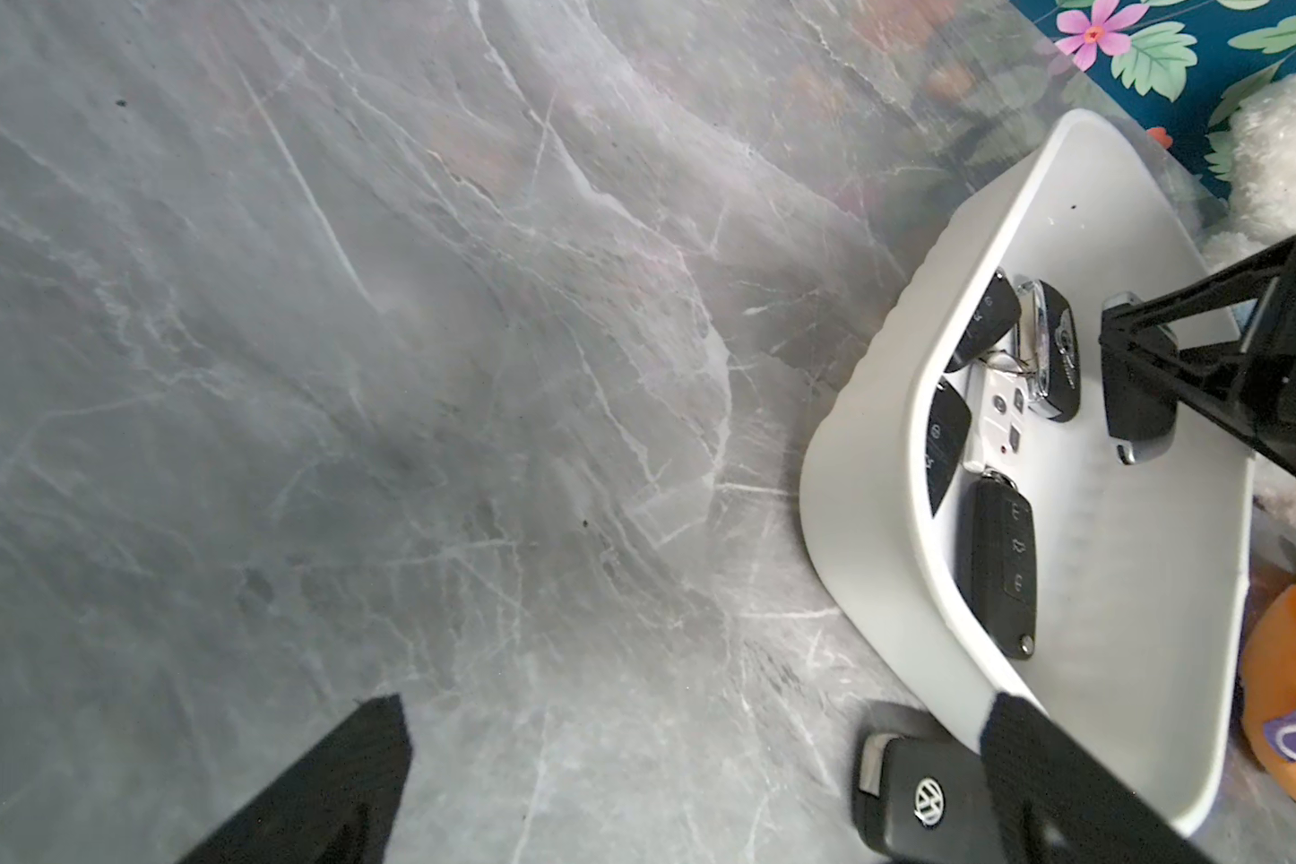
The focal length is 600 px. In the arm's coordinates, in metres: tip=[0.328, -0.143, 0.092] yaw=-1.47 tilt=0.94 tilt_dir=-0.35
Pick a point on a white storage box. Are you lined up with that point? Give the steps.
White storage box: pixel (1139, 533)
Spot straight below the gripper: (553, 683)
Offset right in the image ≈ 0.236 m
Offset up in the image ≈ 0.046 m
Image right, in the arm's axes = (cos(yaw), sin(yaw)) = (cos(-1.47), sin(-1.47)) = (0.101, -0.995)
Image up, in the arm's axes = (-sin(yaw), cos(yaw)) = (0.995, 0.101)
Move = offset right × image right + offset up × image up = 0.236 × (0.101, -0.995) + 0.046 × (0.995, 0.101) = (0.070, -0.230) m
Target = tip + move = (0.328, -0.143) + (0.070, -0.230) = (0.398, -0.373) m
Distance to move = √(0.070² + (-0.230)²) = 0.240 m
Lined up (within 0.02 m)? 0.240 ≥ 0.02, so no
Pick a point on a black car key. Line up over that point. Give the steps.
Black car key: pixel (996, 567)
Spot straight below the gripper: (553, 683)
Offset right in the image ≈ 0.164 m
Offset up in the image ≈ 0.032 m
Image right, in the arm's axes = (cos(yaw), sin(yaw)) = (cos(-1.47), sin(-1.47)) = (0.101, -0.995)
Image up, in the arm's axes = (-sin(yaw), cos(yaw)) = (0.995, 0.101)
Move = offset right × image right + offset up × image up = 0.164 × (0.101, -0.995) + 0.032 × (0.995, 0.101) = (0.048, -0.160) m
Target = tip + move = (0.328, -0.143) + (0.048, -0.160) = (0.376, -0.303) m
Distance to move = √(0.048² + (-0.160)²) = 0.167 m
Lined up to begin with (within 0.02 m)? 0.167 ≥ 0.02, so no
